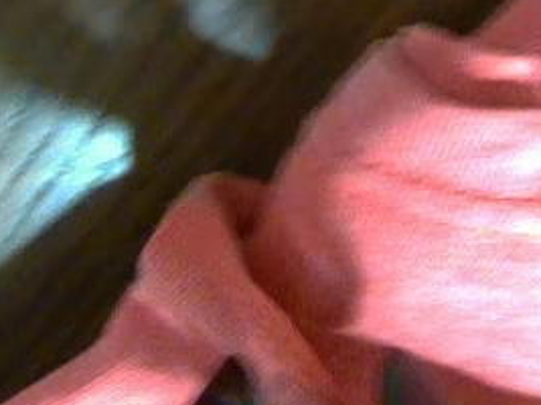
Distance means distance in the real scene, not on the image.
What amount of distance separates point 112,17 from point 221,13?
0.053 feet

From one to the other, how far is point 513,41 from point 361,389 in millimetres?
56

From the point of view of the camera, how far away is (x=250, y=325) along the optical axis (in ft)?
0.300

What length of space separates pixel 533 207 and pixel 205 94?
0.053 metres

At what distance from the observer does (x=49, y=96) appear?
0.102m

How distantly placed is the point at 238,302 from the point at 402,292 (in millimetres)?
23

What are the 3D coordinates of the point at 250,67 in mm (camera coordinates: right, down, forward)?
(-3, -22, 105)

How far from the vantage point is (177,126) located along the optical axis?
10.9cm

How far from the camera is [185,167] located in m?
0.114

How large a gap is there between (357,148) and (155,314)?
4.4cm

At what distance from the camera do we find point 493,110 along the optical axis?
7.7 cm

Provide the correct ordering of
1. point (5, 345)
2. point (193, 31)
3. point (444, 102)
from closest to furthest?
point (444, 102)
point (193, 31)
point (5, 345)

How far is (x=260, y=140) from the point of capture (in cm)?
11.3

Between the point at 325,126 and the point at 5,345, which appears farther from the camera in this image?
the point at 5,345

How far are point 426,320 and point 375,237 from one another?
0.052ft

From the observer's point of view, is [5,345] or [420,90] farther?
[5,345]

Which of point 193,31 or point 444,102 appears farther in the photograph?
point 193,31

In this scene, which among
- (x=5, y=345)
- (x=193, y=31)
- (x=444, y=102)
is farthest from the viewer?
(x=5, y=345)

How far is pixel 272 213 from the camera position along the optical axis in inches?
3.89

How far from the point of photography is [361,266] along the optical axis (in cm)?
9.1

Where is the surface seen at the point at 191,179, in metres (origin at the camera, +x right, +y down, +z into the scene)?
(-0.013, -0.004, 0.115)

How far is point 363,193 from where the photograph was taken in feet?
0.280

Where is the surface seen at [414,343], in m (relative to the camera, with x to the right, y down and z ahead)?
(0.021, 0.020, 0.096)
